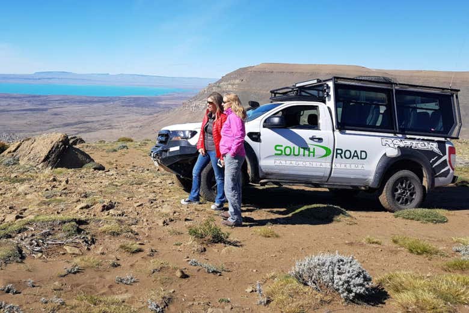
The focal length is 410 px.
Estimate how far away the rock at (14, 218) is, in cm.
661.1
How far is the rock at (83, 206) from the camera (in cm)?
726.6
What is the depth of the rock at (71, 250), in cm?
534.4
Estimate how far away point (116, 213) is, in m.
7.082
